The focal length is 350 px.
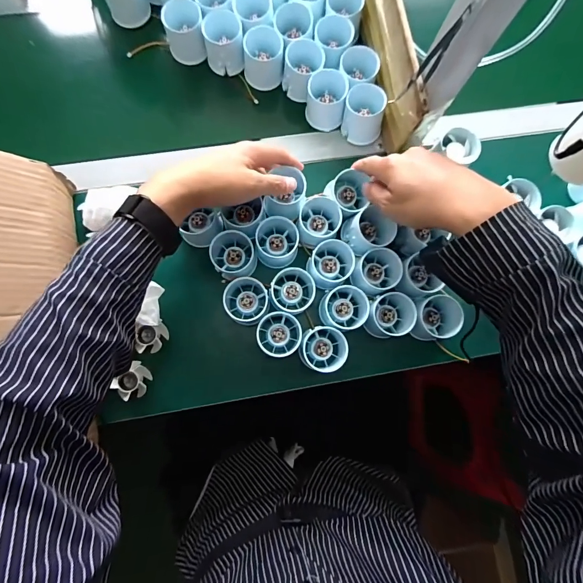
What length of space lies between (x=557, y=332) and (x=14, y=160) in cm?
54.7

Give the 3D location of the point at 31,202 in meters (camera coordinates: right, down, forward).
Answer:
(-0.287, -0.098, 0.382)

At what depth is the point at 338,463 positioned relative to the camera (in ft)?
1.826

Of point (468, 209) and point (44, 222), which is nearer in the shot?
point (468, 209)

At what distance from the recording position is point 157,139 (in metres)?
1.167

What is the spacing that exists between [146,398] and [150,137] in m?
1.015

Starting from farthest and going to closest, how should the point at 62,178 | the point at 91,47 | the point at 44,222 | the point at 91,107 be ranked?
1. the point at 91,107
2. the point at 91,47
3. the point at 62,178
4. the point at 44,222

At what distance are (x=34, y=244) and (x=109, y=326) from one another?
18.1 cm

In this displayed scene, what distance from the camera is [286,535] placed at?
44.8 centimetres

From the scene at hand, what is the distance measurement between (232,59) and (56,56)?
2.558 feet

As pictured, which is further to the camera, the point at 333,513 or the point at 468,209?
the point at 333,513

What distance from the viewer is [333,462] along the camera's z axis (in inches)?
21.96

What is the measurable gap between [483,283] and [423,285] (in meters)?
0.150

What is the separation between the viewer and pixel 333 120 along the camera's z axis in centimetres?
47.9

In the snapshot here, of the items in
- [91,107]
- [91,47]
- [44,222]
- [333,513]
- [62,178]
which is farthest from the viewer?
[91,107]

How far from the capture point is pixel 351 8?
0.478m

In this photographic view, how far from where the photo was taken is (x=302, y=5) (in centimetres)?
46.2

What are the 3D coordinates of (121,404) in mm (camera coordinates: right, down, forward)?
(-205, 136, 417)

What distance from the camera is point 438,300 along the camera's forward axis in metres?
0.449

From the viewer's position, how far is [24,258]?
0.364 meters

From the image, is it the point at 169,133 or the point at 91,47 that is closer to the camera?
the point at 91,47

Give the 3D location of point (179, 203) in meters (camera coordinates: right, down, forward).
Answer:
(-0.103, -0.080, 0.316)

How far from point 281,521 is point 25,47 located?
1.239 metres
